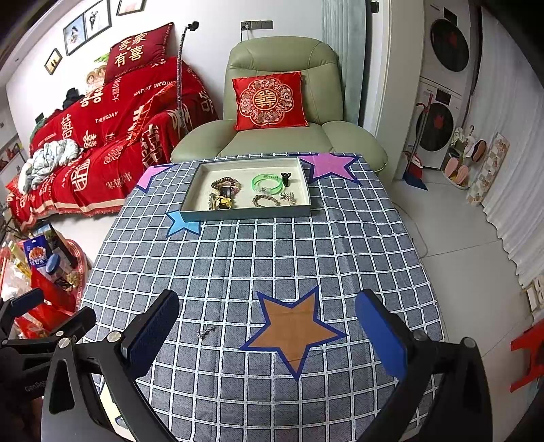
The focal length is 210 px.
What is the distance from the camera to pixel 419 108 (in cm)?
102.1

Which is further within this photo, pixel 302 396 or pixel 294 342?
pixel 294 342

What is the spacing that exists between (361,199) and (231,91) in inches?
45.10

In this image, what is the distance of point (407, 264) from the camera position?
1.183ft

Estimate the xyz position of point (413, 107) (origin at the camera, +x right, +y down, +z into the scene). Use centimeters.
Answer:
(94.7, -80.7, 91.6)

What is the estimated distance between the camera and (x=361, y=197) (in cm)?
50.1

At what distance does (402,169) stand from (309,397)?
173.7 cm

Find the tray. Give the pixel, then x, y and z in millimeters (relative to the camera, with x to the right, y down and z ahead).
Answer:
[190, 213], at (-169, -43, 445)

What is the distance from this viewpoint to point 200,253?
406mm

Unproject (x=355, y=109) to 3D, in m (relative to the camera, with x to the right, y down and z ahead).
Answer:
(0.599, -0.829, 1.146)

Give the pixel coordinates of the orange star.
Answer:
(291,332)

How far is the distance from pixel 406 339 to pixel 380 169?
883 mm

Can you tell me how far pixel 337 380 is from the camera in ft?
0.791

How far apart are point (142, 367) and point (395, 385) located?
0.352 metres

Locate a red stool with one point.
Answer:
(522, 341)

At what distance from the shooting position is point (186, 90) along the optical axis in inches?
48.13

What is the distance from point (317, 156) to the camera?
630 millimetres

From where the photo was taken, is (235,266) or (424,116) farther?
(424,116)

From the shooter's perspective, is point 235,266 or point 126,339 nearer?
point 126,339

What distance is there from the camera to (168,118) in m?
0.907
